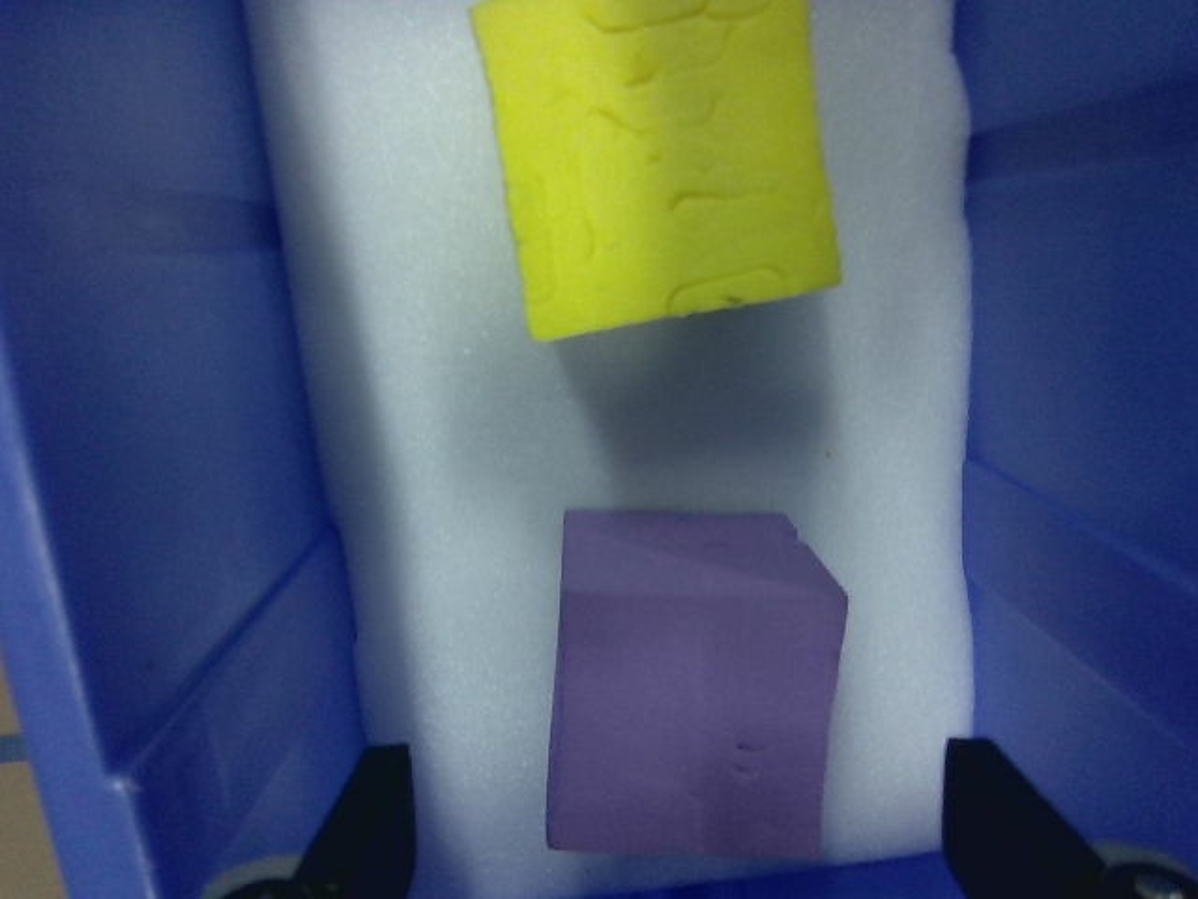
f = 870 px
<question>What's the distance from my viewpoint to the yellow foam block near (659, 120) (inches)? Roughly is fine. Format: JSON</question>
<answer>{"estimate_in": 6}</answer>
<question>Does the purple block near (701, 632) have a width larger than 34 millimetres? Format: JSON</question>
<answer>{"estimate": true}</answer>
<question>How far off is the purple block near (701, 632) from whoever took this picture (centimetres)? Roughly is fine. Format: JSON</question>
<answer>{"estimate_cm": 17}</answer>
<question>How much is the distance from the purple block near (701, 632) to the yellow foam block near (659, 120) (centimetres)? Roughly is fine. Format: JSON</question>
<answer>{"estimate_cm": 10}</answer>
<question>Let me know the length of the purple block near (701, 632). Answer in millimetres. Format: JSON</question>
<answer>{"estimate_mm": 79}</answer>
